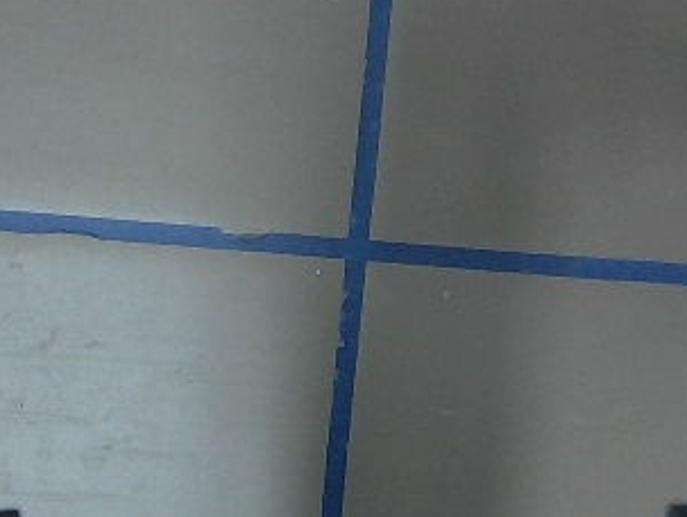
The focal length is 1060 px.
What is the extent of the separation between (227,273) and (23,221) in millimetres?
97

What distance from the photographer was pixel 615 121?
496 mm

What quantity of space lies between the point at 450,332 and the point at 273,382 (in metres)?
0.09

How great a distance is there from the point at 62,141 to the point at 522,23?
215mm

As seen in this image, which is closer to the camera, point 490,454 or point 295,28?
point 295,28

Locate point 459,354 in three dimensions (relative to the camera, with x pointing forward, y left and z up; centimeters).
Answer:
(50.3, -5.4, -4.5)

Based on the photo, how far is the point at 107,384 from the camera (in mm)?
491

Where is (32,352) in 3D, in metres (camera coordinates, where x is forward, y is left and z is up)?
(0.486, 0.145, -0.044)

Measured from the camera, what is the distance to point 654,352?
1.675 feet

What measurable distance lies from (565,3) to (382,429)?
0.21 m

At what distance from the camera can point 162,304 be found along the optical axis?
489 millimetres

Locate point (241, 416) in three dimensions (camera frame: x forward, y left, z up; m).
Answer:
(0.498, 0.048, -0.074)

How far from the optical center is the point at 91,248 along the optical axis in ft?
1.58

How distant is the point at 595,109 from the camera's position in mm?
494

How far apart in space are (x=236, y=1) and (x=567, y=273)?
197 millimetres

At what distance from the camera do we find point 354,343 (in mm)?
498

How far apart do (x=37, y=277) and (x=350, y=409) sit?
0.16 m

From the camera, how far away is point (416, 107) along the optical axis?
0.49m

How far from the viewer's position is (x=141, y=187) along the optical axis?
18.95 inches
